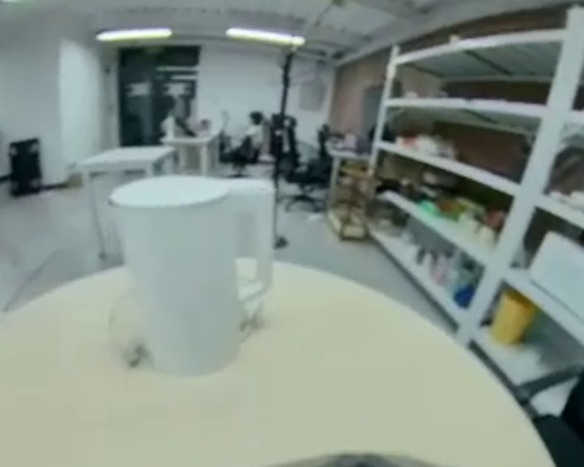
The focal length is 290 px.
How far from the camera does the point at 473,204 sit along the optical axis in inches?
74.94

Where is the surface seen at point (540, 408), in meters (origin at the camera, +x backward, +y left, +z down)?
(-0.833, -1.115, 0.744)

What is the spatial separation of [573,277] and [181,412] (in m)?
1.464

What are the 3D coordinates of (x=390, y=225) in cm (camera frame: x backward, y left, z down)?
(-286.9, -99.2, -10.5)

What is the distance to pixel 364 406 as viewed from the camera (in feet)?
1.089

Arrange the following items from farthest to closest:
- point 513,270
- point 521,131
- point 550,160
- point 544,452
point 521,131 > point 513,270 > point 550,160 > point 544,452

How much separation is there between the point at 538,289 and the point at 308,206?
9.598ft

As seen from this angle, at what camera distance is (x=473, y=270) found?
176.0cm

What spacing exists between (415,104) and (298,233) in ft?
5.174

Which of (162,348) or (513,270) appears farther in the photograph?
(513,270)

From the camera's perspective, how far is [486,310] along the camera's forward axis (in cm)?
137.6

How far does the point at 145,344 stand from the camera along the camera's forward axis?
0.400 m

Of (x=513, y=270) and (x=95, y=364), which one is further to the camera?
(x=513, y=270)

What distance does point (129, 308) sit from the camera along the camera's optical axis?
50.5cm

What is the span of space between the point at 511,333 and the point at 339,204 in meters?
2.462

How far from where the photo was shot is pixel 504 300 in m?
1.294

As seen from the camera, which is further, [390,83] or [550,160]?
[390,83]

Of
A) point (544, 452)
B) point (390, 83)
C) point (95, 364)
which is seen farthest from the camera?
point (390, 83)

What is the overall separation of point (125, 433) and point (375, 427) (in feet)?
1.036

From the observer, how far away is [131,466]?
246 millimetres

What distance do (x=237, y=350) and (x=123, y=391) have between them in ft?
0.562

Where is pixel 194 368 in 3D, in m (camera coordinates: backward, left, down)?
(-0.374, 0.142, 0.179)

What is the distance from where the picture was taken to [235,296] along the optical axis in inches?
15.80
